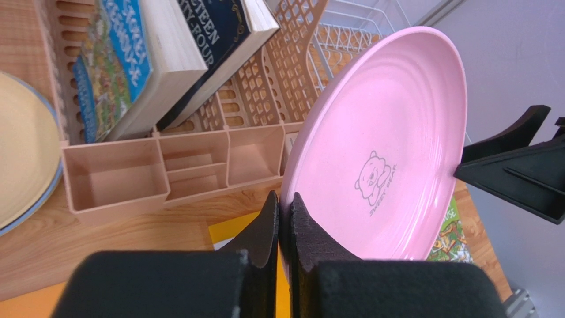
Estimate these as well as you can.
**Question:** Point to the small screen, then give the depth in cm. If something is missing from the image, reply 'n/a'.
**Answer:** n/a

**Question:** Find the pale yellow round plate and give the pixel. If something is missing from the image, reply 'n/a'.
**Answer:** column 20, row 153

